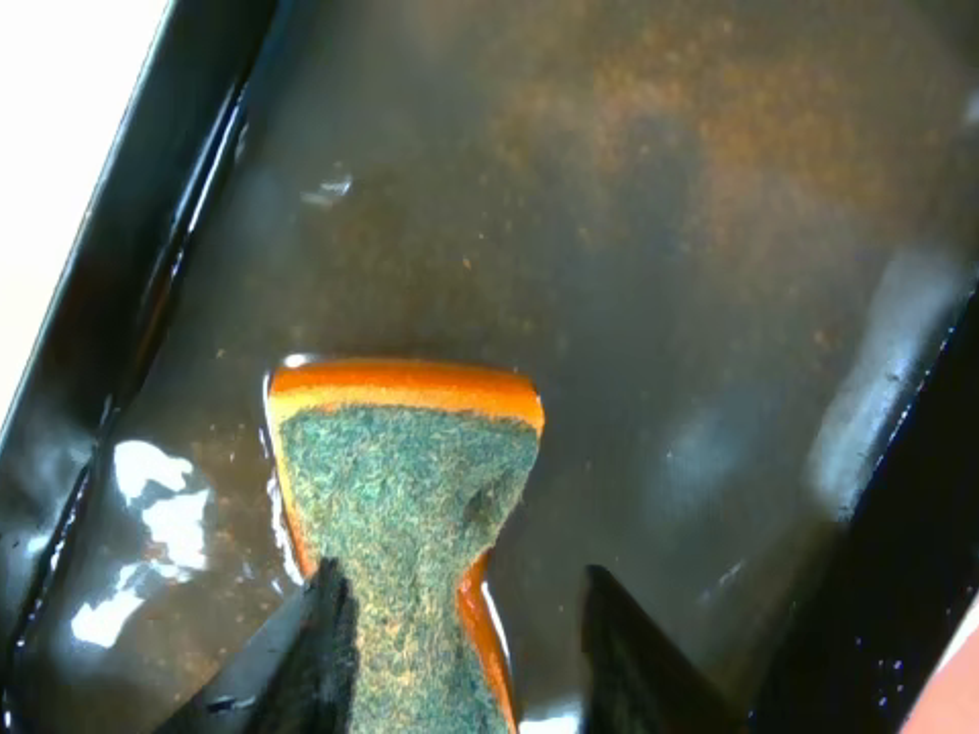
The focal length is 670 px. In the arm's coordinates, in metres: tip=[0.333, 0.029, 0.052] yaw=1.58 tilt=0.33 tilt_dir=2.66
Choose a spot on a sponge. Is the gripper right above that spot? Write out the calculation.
Sponge: pixel (406, 437)
Spot straight below the gripper: (433, 520)
Offset right in the image ~ -0.005 m
Offset up in the image ~ 0.017 m
Image right, in the arm's axes = (cos(yaw), sin(yaw)) = (cos(1.58), sin(1.58)) = (-0.009, 1.000)
Image up, in the arm's axes = (-sin(yaw), cos(yaw)) = (-1.000, -0.009)
Move = offset right * image right + offset up * image up = -0.005 * (-0.009, 1.000) + 0.017 * (-1.000, -0.009) = (-0.017, -0.005) m
Goal = tip + move = (0.333, 0.029) + (-0.017, -0.005) = (0.316, 0.024) m
Distance to move = sqrt((-0.017)**2 + (-0.005)**2) = 0.018 m
Lined up (within 0.02 m)? 0.018 < 0.02, so yes
